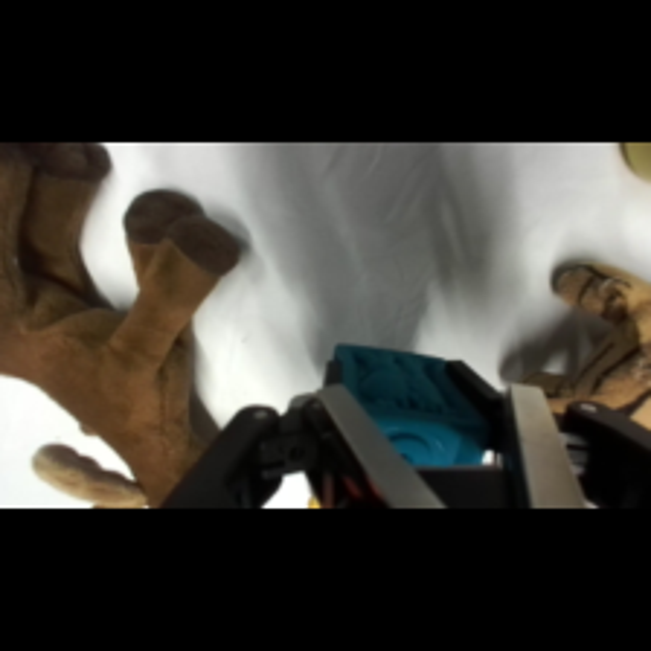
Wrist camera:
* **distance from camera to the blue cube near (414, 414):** 12.1 centimetres
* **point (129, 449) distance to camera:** 18.0 centimetres
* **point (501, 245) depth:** 18.4 centimetres
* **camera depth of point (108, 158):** 17.2 centimetres
